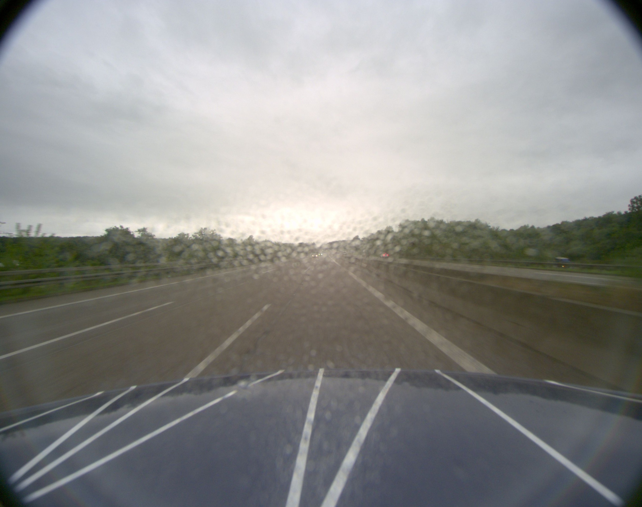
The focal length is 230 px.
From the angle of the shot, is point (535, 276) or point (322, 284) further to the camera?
point (535, 276)

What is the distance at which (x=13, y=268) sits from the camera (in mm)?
17040

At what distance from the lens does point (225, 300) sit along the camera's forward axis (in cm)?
840

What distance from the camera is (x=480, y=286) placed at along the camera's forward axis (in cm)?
712

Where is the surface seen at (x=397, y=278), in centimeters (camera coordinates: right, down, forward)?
(348, 103, 1047)

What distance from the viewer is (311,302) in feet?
25.5

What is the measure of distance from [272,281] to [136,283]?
9129mm

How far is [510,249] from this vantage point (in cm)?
7814

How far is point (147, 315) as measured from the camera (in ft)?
22.3

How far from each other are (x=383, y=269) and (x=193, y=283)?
1182cm

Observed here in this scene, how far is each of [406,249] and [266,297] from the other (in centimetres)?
6897

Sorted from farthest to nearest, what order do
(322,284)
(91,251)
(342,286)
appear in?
(91,251)
(322,284)
(342,286)

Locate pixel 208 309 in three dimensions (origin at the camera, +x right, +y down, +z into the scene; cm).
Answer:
(-371, 173, 732)

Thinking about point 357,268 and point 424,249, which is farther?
point 424,249

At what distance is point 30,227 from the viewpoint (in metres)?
17.9

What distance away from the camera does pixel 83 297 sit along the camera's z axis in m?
10.2

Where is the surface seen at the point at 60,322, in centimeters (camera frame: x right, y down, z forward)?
(-734, 186, 632)

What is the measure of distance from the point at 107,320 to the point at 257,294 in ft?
15.1

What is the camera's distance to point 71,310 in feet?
25.5

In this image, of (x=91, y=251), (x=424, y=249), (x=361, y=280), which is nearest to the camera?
(x=361, y=280)

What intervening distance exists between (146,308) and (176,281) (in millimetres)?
9270

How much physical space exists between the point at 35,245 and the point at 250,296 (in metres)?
23.1

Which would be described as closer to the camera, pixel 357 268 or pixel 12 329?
pixel 12 329
